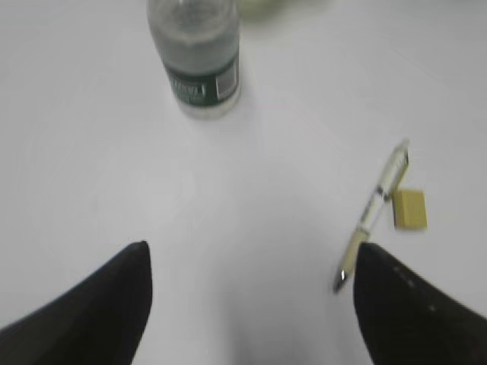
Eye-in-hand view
Input: How wide must the gripper open to fit around the yellow eraser at <409, 209>?
Output: 2.2 centimeters.
Input: Checking: how far is the yellow eraser at <409, 209> from my camera right now?
Output: 29.2 centimeters.
